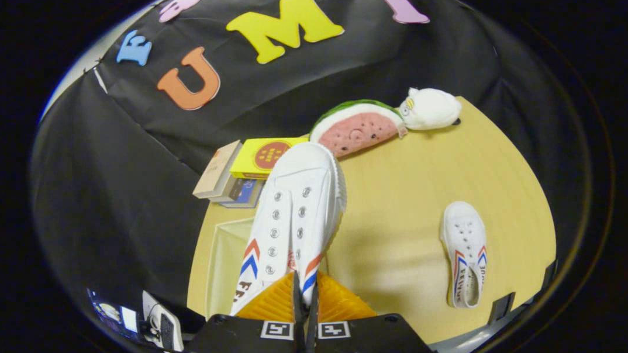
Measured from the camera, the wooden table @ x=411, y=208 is 14.7 in away.
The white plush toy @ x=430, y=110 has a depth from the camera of 16.4 in.
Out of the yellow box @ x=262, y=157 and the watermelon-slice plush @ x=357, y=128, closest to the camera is the watermelon-slice plush.
